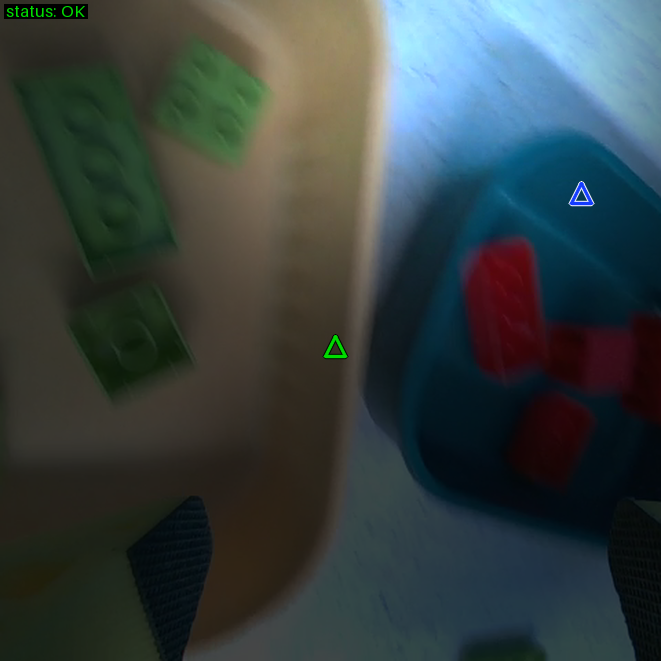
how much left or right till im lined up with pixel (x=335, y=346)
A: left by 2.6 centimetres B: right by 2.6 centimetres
A
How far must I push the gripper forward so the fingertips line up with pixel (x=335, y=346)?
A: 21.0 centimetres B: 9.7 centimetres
B
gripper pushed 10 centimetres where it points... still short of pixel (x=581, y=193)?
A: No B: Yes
B
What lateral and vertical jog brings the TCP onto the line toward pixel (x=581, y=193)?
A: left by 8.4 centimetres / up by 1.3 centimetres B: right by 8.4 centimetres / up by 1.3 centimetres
B
